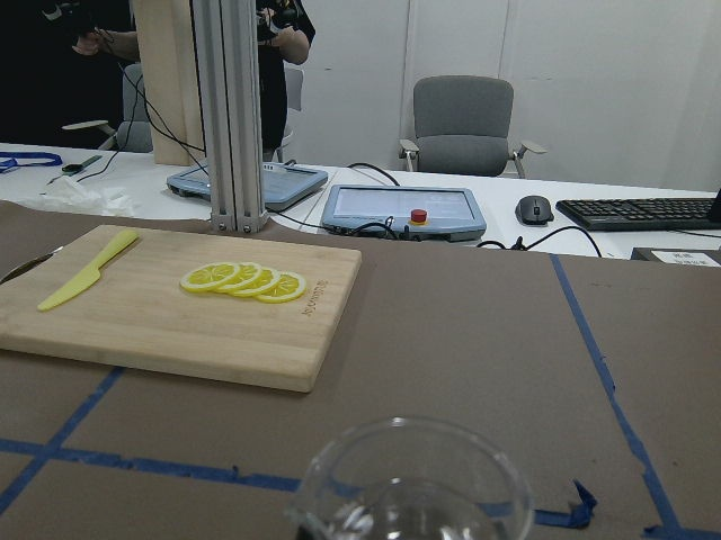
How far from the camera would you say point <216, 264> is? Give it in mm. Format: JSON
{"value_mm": 541}
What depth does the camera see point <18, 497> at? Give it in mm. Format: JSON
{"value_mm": 312}
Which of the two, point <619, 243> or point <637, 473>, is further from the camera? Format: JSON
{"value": "point <619, 243>"}
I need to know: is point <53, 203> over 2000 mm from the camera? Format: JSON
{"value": false}
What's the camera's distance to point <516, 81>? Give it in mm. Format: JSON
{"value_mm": 2331}
